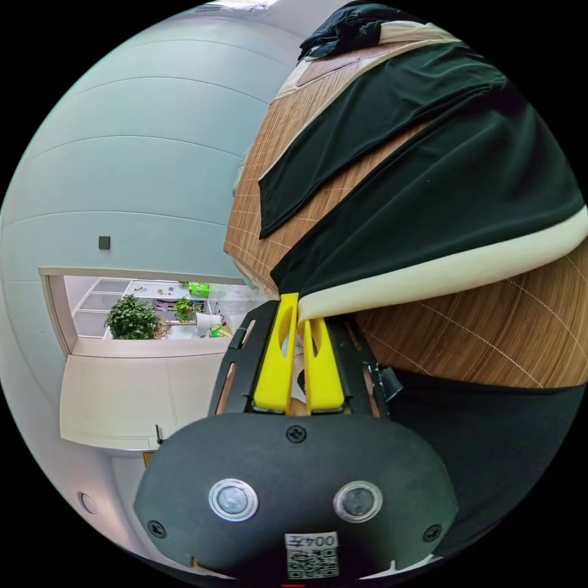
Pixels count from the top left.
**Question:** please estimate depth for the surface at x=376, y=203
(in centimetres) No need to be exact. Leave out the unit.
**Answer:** 23

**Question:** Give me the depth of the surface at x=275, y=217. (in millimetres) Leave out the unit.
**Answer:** 452

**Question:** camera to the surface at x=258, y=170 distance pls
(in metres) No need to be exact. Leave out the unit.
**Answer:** 0.57

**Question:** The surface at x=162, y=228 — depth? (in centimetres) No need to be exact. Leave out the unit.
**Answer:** 102

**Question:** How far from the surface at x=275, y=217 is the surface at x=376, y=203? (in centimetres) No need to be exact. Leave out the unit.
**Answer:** 30

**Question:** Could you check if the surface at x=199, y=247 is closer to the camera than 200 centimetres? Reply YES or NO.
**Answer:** YES

